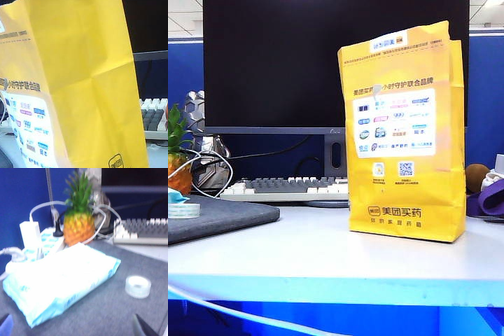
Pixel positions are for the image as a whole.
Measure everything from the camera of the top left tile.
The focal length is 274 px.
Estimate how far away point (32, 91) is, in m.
0.25
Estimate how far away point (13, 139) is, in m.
0.70
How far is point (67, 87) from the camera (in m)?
0.23
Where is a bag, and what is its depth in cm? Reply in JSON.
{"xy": [78, 121], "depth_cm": 24.0}
